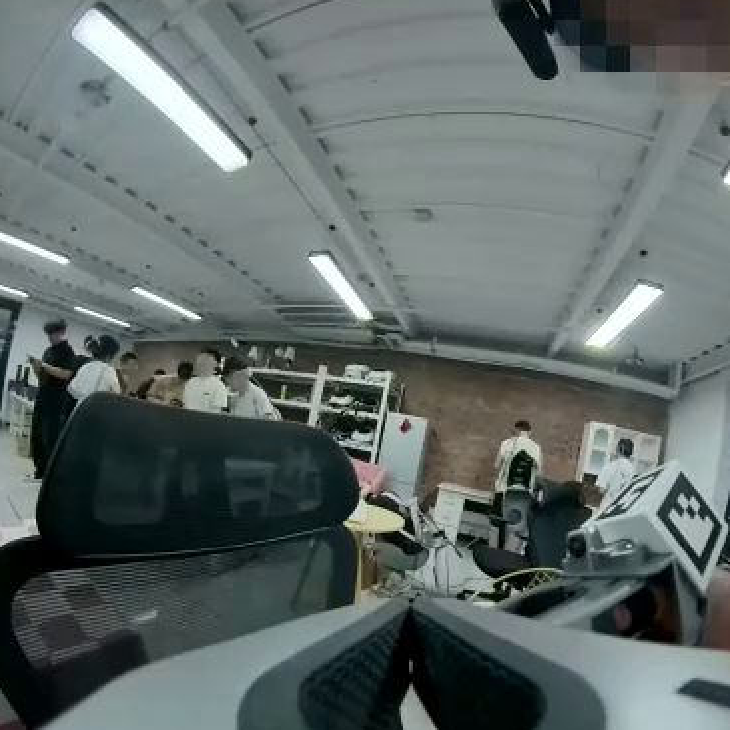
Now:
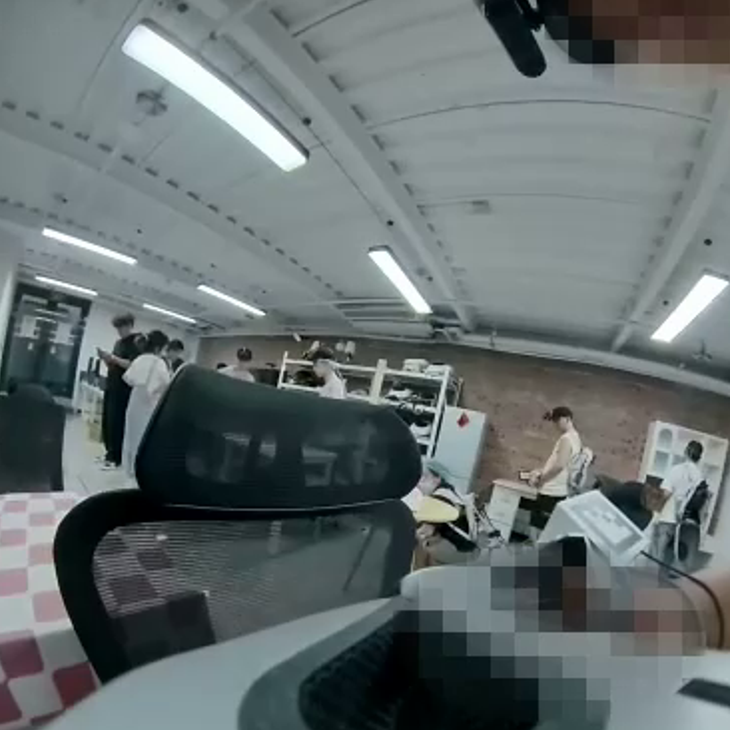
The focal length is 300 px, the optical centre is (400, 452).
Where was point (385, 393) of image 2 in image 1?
[327, 400]
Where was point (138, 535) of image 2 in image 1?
[61, 577]
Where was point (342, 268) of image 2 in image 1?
[281, 272]
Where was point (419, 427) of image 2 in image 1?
[362, 434]
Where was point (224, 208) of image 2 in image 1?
[162, 207]
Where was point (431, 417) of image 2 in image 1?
[374, 424]
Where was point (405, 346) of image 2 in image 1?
[346, 351]
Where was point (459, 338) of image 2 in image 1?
[400, 344]
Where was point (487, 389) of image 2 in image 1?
[428, 395]
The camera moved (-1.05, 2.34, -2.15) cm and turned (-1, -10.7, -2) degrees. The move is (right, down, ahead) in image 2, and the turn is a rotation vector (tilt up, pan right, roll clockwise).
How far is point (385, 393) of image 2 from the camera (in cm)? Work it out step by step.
In image 1: (327, 400)
Lens distortion: small
Corrected for the turn = (327, 400) rotated by (1, 10.7, 2) degrees = (386, 395)
Shift in y = 395 - 393 = 2 px, too small to triangulate
Depth ≈ 430.2 cm
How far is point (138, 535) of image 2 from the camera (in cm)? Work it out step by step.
In image 1: (61, 577)
Lens distortion: too large to triangulate
Depth ≈ 26.6 cm
